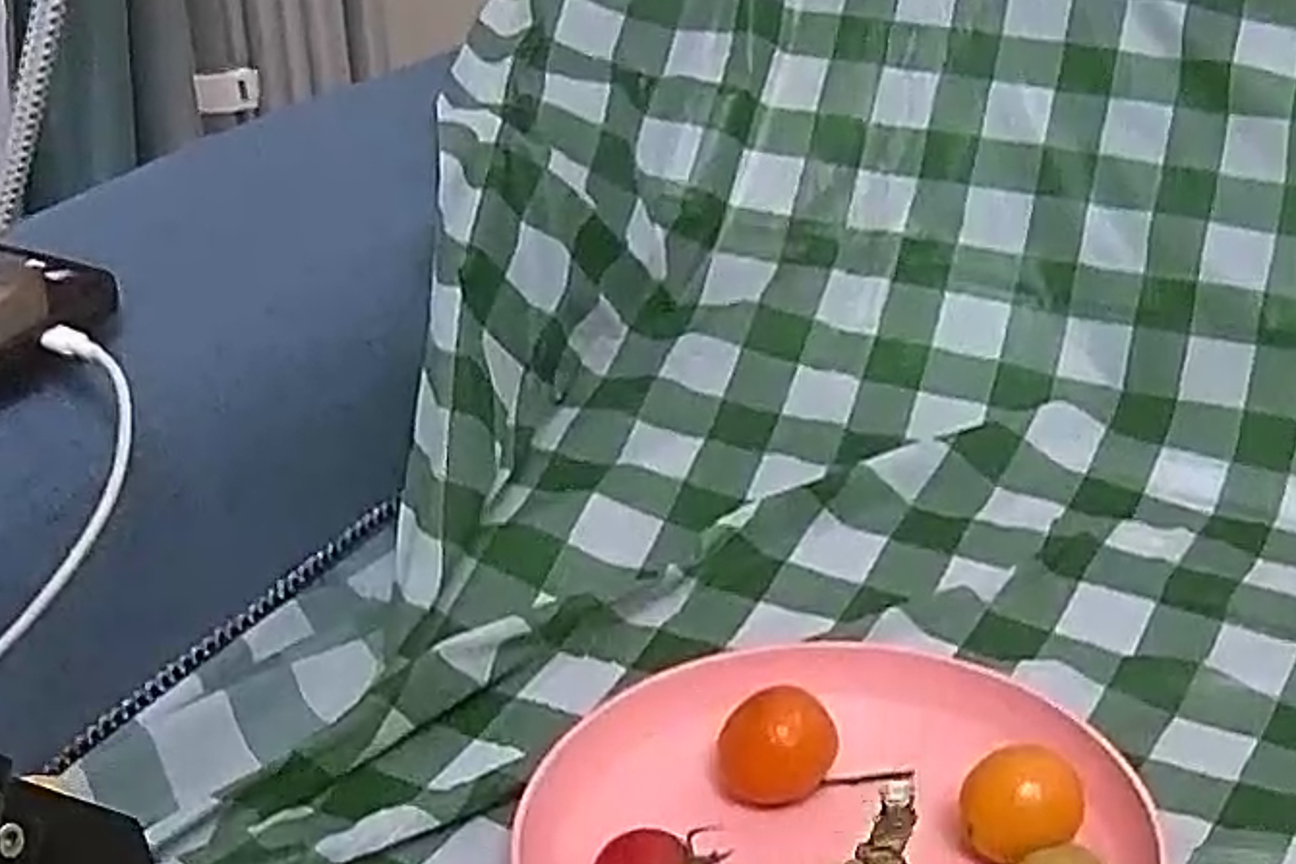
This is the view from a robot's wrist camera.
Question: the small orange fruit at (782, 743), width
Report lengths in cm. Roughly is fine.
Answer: Somewhere near 4cm.

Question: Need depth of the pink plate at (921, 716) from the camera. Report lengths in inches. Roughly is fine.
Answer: Estimated at 20in.

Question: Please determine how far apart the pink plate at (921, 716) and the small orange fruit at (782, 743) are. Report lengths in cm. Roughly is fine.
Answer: My estimate is 6cm.

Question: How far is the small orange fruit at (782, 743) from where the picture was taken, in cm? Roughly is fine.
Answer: About 47cm.

